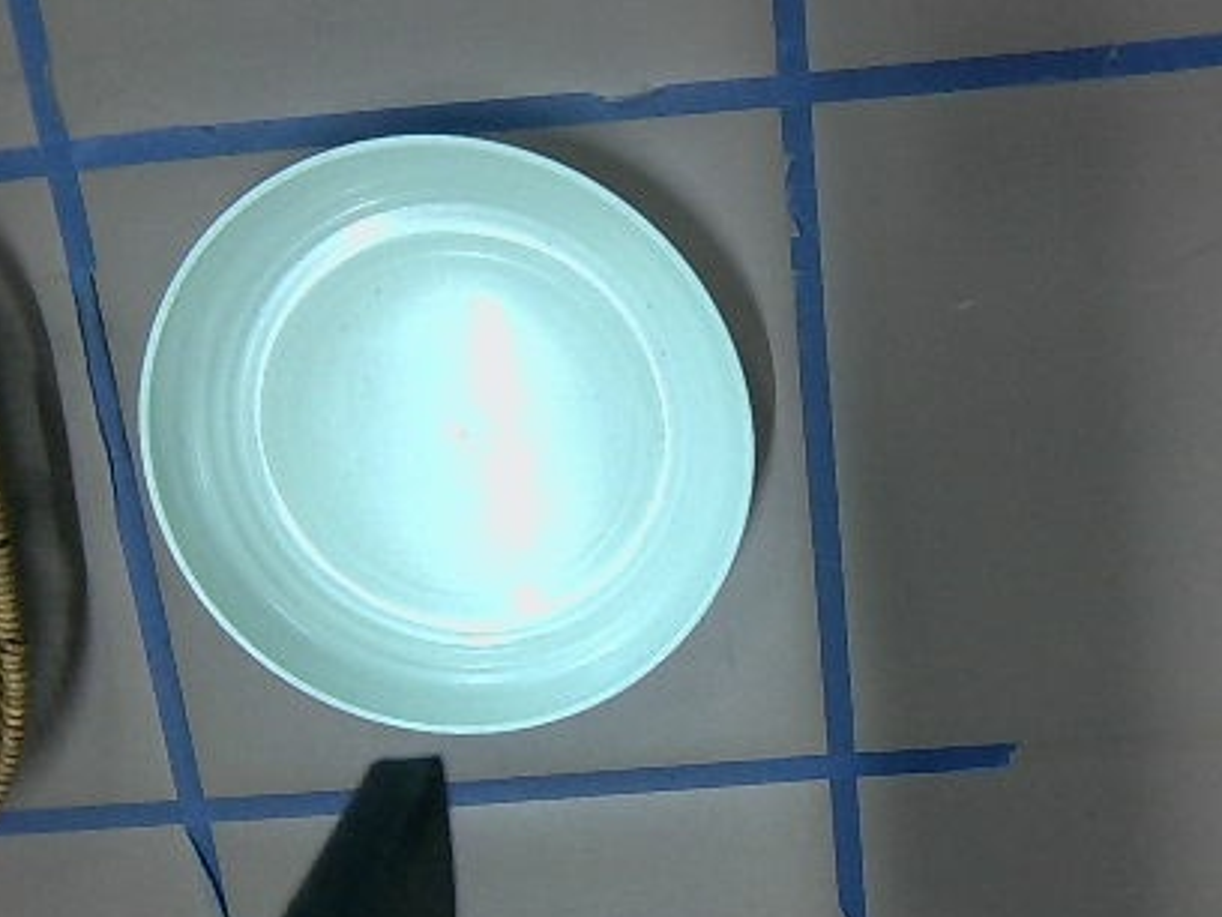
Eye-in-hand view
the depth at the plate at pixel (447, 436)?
46.8 centimeters

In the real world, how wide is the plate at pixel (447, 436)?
19.6 centimeters

